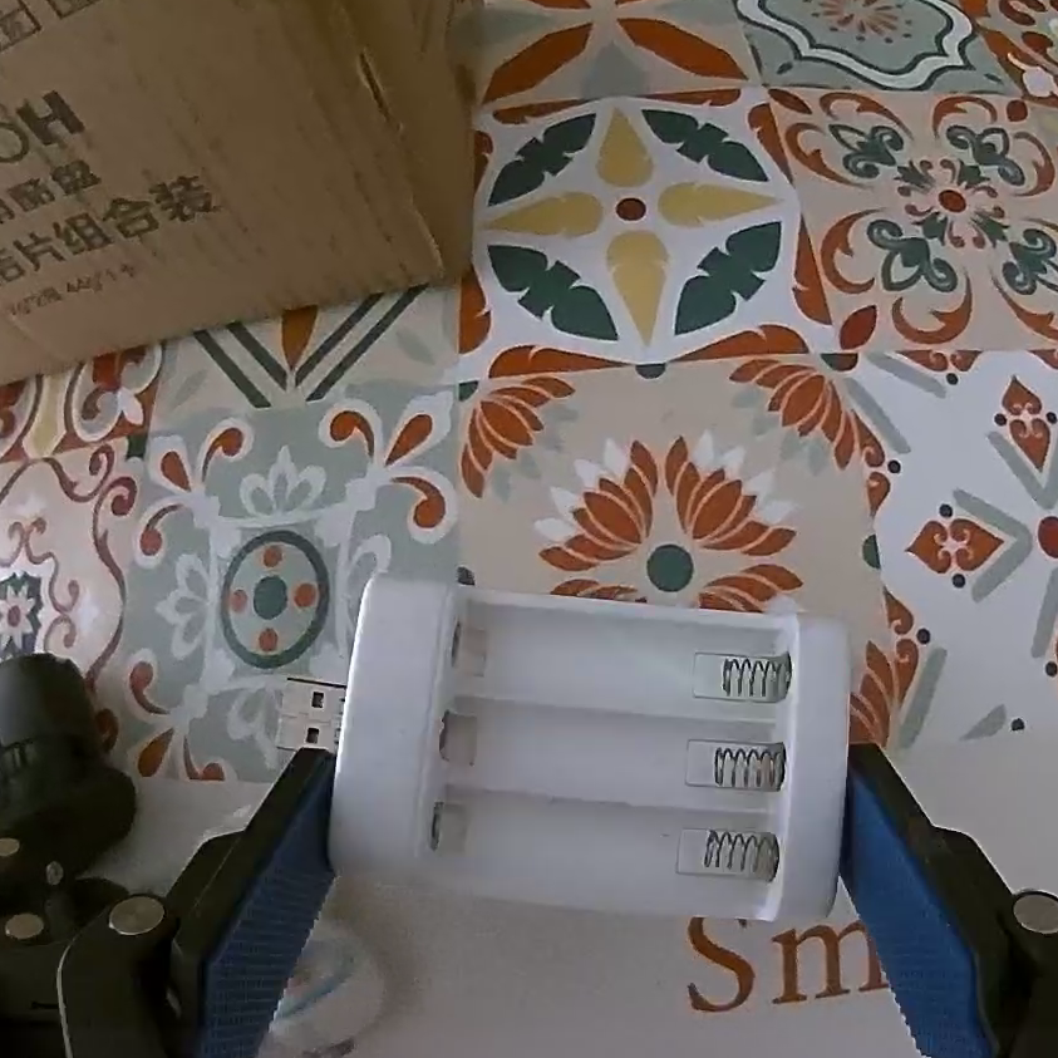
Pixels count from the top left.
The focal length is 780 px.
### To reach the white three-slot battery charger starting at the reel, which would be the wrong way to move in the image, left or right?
left

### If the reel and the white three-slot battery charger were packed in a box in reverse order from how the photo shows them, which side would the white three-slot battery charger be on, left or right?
left

